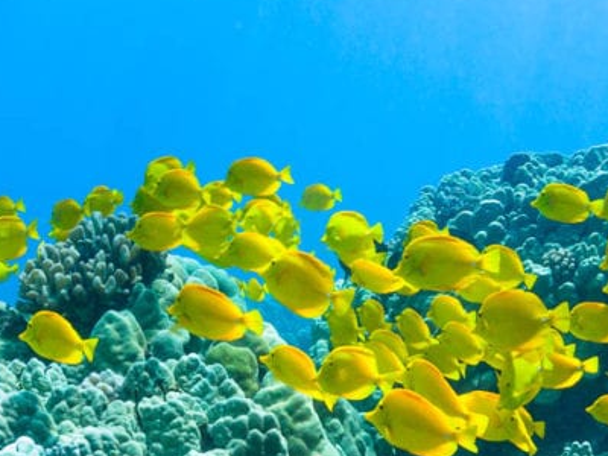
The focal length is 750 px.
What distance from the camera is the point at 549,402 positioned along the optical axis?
9.11 m

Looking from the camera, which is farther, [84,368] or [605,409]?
[84,368]

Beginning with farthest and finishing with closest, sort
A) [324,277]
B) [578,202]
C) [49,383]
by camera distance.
[49,383]
[578,202]
[324,277]

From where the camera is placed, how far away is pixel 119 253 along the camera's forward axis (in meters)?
8.82

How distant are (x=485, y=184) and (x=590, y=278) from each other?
5.23 m

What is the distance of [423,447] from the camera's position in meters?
3.62

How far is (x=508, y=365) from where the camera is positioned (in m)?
4.18

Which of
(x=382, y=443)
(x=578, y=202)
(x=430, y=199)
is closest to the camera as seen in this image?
(x=578, y=202)

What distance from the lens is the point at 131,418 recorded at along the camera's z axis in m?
6.54

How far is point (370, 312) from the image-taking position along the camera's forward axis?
249 inches

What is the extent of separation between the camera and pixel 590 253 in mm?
9742

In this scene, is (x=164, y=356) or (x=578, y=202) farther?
(x=164, y=356)

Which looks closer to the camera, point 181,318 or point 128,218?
point 181,318

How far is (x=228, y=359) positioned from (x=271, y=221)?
8.10 ft

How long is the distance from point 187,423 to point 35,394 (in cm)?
140

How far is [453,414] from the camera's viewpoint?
4.12m

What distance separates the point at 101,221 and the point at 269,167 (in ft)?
11.1

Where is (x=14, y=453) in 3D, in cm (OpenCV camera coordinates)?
(-223, 174, 569)

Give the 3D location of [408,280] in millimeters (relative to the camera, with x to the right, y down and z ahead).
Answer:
(622, 315, 4421)

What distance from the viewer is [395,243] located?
37.8ft

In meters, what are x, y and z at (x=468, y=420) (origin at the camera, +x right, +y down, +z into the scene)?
(0.93, 1.08, 4.10)

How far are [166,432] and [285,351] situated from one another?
262 cm

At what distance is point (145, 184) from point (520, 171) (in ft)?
30.7
